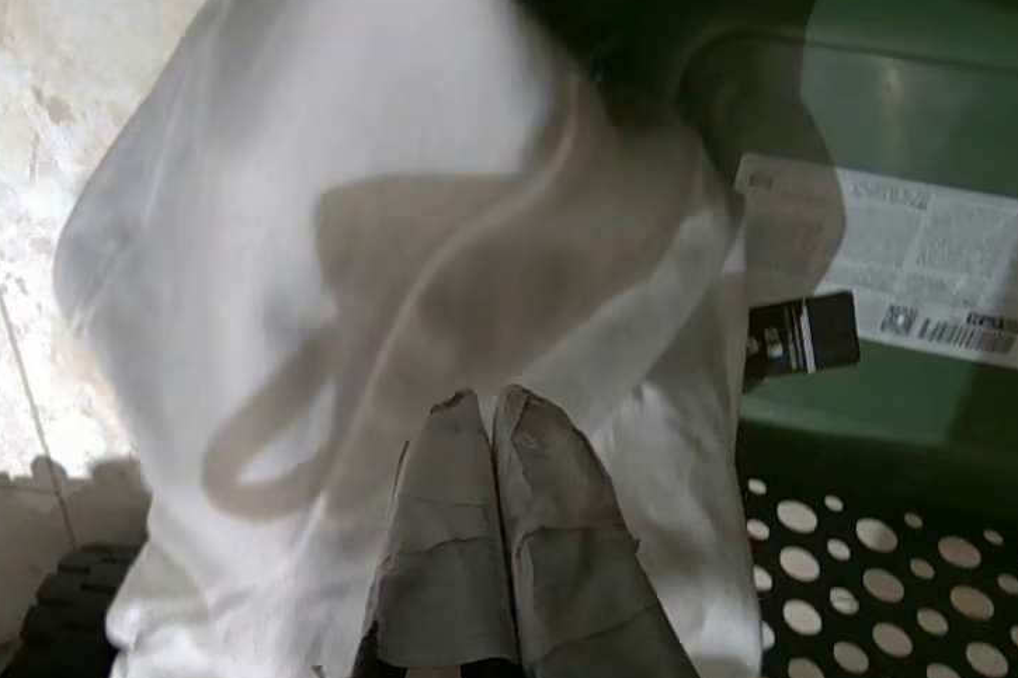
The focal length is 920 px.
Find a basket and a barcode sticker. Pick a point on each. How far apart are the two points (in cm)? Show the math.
Basket: at (986, 410), depth ≈ 43.2 cm
Barcode sticker: at (972, 270), depth ≈ 40.0 cm
Gap in the image plane ≈ 6.5 cm
Depth gap = 43.2 - 40.0 = 3.2 cm
Total distance = √(gap in the image plane² + depth gap²) = √(6.5² + 3.2²) = 7.2 cm
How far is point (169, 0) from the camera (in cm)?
40.3
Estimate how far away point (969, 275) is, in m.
0.400
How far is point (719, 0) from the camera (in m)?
0.367
